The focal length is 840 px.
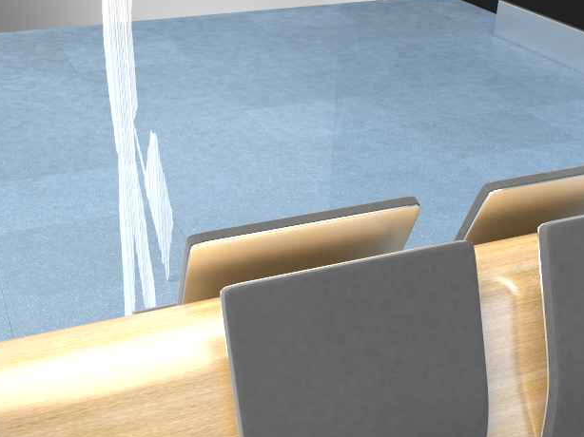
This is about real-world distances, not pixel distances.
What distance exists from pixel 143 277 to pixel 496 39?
4.17 meters

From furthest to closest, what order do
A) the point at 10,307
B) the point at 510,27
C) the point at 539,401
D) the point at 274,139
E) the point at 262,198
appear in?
the point at 510,27 → the point at 274,139 → the point at 262,198 → the point at 10,307 → the point at 539,401

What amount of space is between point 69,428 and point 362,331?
20.8 inches

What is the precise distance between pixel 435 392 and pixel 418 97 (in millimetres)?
3584

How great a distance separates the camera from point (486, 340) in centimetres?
168

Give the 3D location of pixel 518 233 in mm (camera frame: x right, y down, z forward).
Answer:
(520, 34, 1957)

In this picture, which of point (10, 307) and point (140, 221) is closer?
point (140, 221)

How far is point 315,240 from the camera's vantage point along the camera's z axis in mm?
1673

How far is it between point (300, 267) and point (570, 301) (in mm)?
534

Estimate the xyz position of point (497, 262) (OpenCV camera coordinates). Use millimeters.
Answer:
(416, 90, 1719)

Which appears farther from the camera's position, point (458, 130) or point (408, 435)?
point (458, 130)

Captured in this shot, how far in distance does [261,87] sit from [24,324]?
2.60 metres

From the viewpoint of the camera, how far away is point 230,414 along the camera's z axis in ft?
4.86

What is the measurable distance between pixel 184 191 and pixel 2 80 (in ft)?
6.35

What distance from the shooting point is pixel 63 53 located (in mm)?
5560

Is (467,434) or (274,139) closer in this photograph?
(467,434)

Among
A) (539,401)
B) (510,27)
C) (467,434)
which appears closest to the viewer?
(467,434)

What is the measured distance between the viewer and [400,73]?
5.35m

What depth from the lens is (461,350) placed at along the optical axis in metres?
1.57

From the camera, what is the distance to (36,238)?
334 cm

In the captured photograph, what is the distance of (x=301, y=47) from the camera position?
5.82 m

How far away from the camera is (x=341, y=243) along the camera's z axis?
1.72 meters

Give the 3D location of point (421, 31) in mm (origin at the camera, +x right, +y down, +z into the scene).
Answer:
(943, -1358, 6234)
